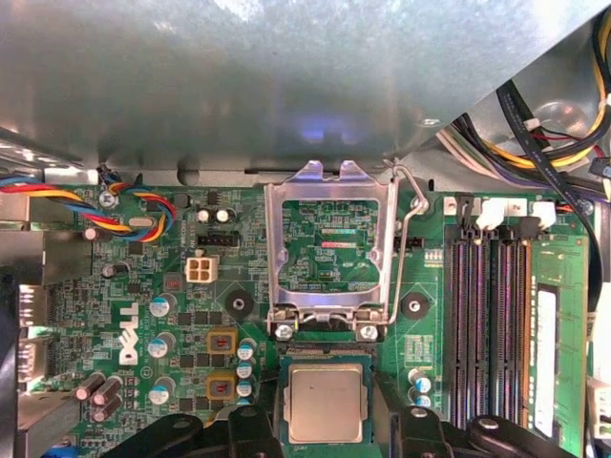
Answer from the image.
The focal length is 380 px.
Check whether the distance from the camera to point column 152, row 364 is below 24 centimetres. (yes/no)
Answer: Yes
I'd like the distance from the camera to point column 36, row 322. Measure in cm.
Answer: 15.3 centimetres
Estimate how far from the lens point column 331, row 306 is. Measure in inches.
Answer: 6.1 inches
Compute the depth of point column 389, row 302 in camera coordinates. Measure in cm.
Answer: 16.2 centimetres
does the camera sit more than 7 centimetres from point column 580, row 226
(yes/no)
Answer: Yes
